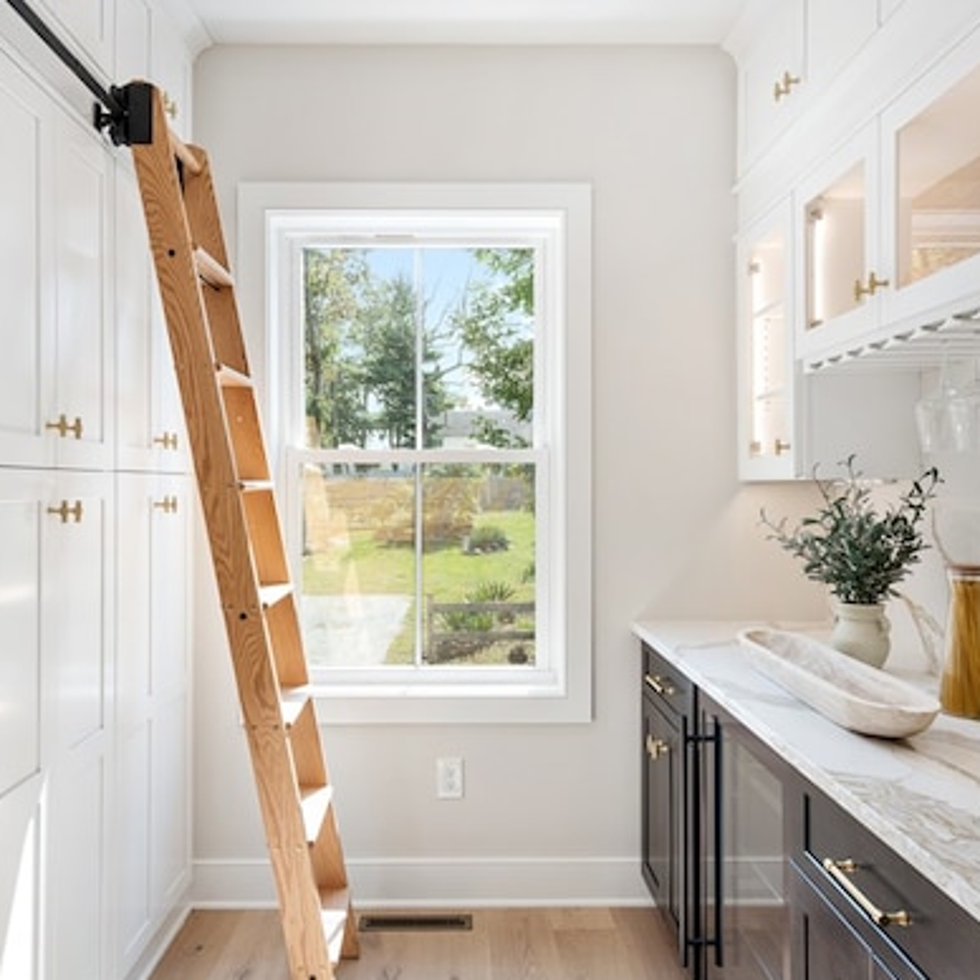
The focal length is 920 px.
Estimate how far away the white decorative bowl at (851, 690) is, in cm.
176.3
